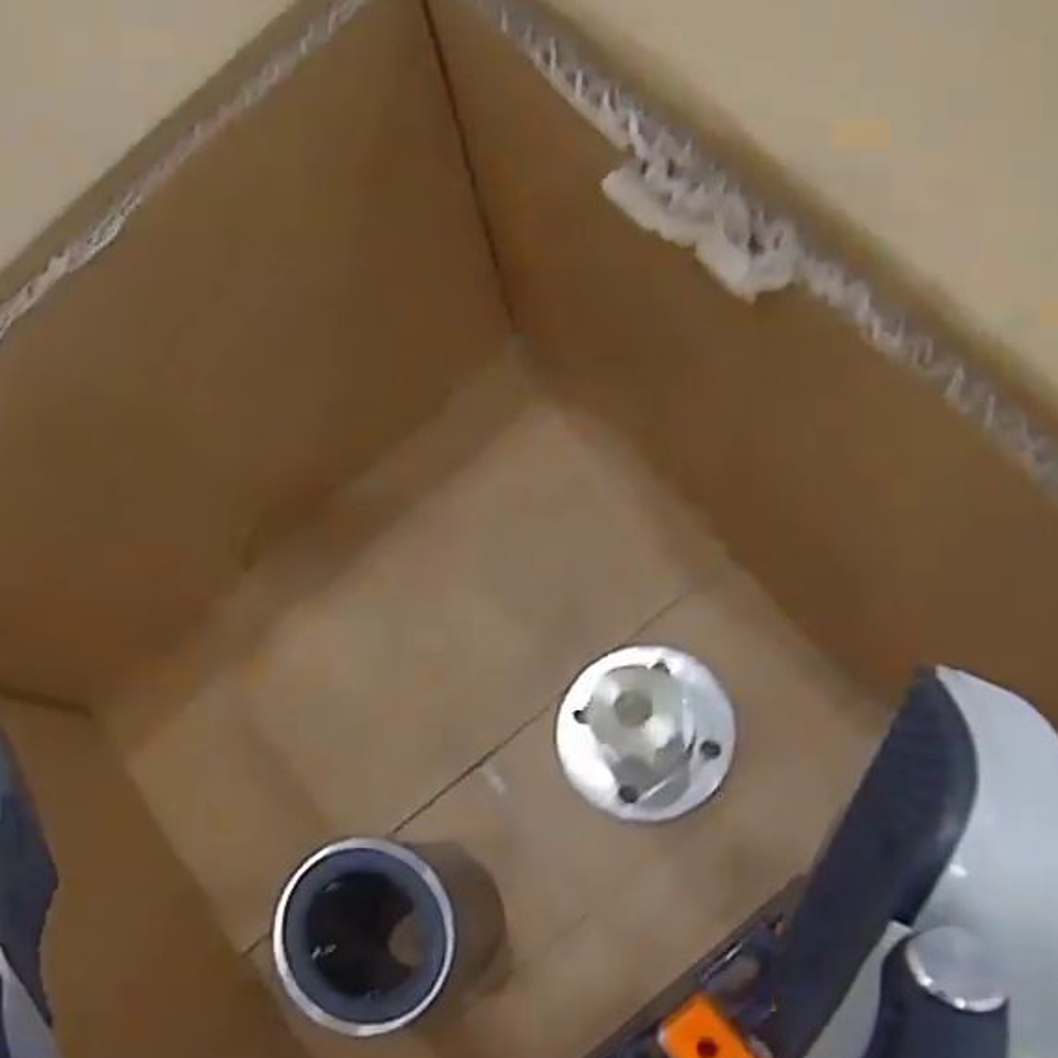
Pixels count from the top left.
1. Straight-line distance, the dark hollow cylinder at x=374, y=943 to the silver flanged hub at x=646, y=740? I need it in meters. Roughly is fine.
0.10
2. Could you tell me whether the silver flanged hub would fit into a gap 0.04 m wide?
no
